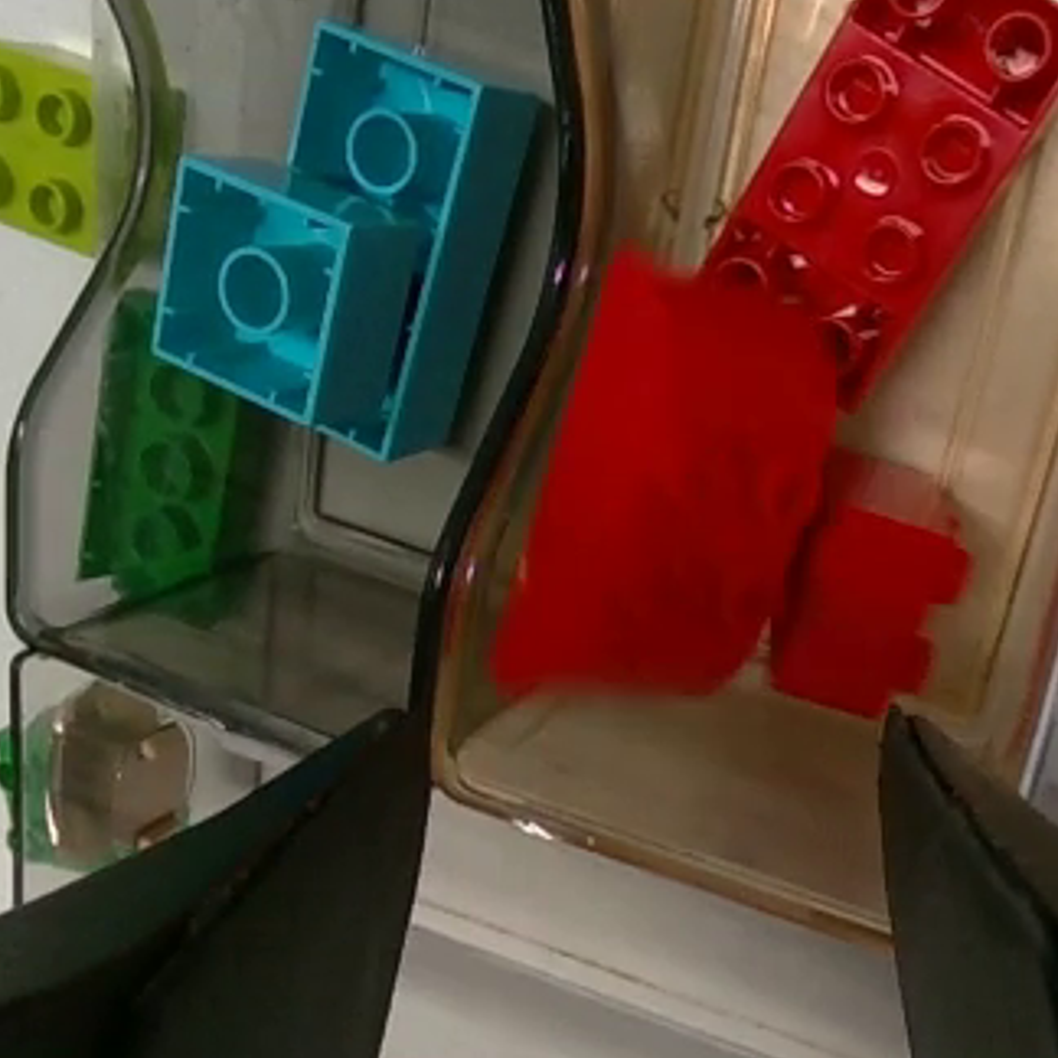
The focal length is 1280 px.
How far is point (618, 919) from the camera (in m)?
0.263
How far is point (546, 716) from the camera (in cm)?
19.6
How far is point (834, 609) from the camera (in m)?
0.194
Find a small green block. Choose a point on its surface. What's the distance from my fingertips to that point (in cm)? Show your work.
Where the fingertips would meet: pixel (651, 740), depth ~ 14.9 cm
Small green block: pixel (27, 168), depth ~ 23.2 cm
Ahead = object depth - fingertip depth = 23.2 - 14.9 = 8.3 cm
Right of the fingertips ~ -11.8 cm
Down from the fingertips ~ -9.5 cm
Total distance = sqrt(ahead**2 + right**2 + down**2) = sqrt(8.3**2 + (-11.8)**2 + (-9.5)**2) = 17.3 cm
